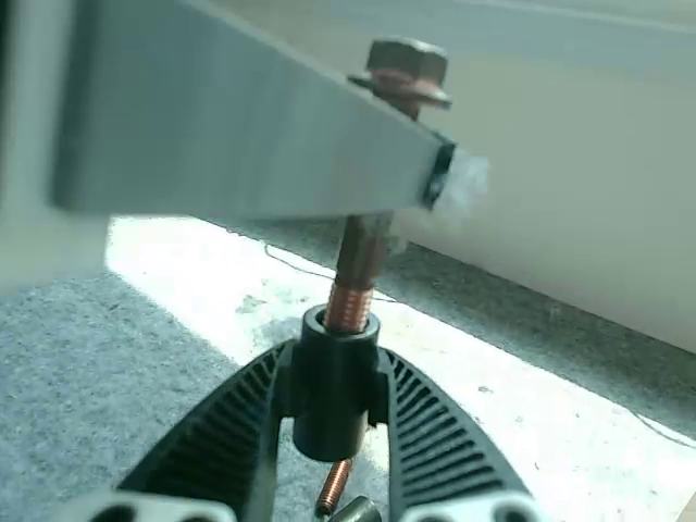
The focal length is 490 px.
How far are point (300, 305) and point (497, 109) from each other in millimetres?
250

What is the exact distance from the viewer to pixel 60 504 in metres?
0.23

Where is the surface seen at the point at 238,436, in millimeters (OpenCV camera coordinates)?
(-23, 32, 91)

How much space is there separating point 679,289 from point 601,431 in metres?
0.17

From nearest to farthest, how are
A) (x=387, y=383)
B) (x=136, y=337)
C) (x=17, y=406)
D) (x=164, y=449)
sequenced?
(x=164, y=449), (x=387, y=383), (x=17, y=406), (x=136, y=337)

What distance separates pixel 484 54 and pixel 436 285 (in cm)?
21.1

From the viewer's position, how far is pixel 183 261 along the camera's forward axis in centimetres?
43.5

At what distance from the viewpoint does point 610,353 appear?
15.76 inches

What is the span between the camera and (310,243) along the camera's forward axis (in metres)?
0.50

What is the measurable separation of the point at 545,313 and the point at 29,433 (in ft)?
1.28

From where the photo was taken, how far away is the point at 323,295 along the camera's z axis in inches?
16.41

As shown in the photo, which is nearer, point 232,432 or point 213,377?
point 232,432

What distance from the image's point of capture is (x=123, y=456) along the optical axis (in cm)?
25.3

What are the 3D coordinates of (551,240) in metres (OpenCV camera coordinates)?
(0.178, -0.020, 0.458)

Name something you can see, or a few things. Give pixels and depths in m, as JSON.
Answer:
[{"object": "black sleeve", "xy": [335, 375], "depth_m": 0.118}, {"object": "bolt", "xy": [358, 256], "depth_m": 0.114}]

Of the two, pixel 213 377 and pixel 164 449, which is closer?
pixel 164 449

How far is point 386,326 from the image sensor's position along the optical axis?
0.39 metres

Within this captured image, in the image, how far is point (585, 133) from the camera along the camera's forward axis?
41.3cm
